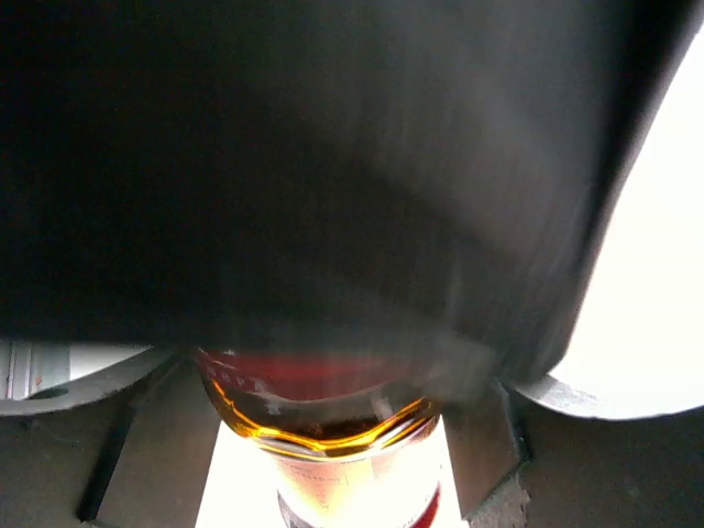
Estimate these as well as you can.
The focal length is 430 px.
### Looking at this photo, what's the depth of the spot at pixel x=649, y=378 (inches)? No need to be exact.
10 inches

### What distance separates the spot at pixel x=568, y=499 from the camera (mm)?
30 millimetres

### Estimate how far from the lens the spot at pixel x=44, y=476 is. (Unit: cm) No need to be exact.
3 centimetres

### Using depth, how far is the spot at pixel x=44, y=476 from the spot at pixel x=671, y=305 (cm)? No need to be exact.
36 centimetres

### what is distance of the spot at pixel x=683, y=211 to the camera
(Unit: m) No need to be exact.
0.34 metres

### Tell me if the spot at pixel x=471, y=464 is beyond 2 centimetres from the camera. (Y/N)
Y

